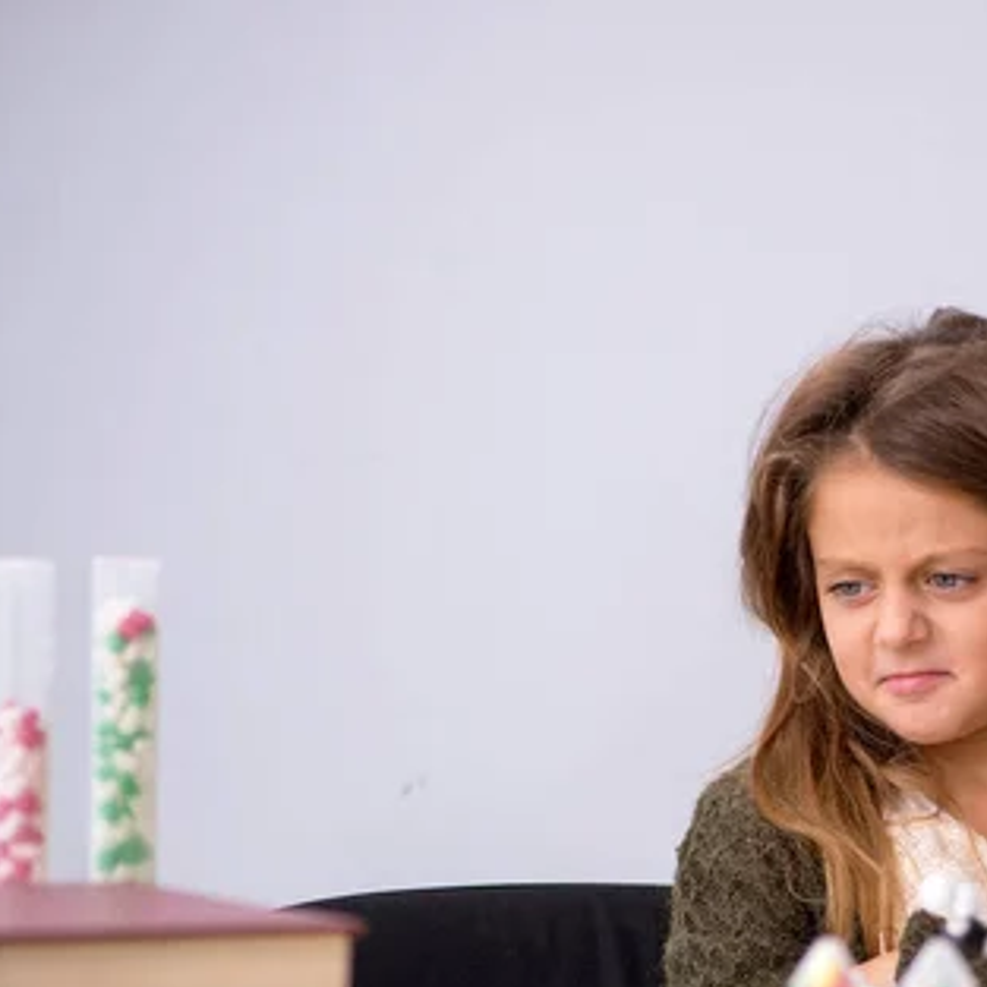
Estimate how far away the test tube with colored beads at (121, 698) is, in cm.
173.1
